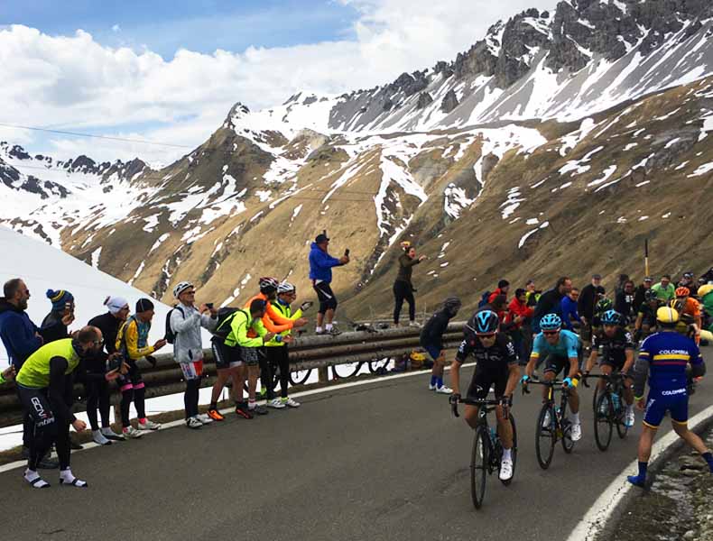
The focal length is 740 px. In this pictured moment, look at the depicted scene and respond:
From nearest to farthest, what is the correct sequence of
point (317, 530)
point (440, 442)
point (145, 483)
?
point (317, 530)
point (145, 483)
point (440, 442)

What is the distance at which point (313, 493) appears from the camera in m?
6.91

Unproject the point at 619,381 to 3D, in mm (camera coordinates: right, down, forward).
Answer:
(3498, 1482, 9812)

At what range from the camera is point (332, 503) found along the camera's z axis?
664 cm

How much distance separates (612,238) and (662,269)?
14311 millimetres

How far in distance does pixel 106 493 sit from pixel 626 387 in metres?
6.66

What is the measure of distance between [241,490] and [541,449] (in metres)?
3.42

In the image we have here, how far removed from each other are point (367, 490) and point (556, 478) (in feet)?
7.10

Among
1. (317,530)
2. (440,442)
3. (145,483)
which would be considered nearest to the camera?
(317,530)

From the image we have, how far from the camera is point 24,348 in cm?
761

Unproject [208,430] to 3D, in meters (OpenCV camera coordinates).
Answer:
(-1.88, 2.04, 9.41)

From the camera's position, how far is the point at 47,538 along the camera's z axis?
5.66 m

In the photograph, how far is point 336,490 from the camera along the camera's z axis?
702 centimetres

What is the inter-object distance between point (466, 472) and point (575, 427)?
1.98 metres

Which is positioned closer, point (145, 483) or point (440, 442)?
point (145, 483)

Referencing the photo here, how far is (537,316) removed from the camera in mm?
14711

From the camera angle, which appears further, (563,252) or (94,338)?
(563,252)

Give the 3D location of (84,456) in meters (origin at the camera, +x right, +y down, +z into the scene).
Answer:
(-2.99, 2.05, 8.10)

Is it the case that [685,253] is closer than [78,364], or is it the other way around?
[78,364]

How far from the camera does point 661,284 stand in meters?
20.1

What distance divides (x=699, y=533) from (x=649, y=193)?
259ft

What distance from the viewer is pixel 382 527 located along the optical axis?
20.0ft

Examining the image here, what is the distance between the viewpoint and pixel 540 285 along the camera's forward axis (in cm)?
6456
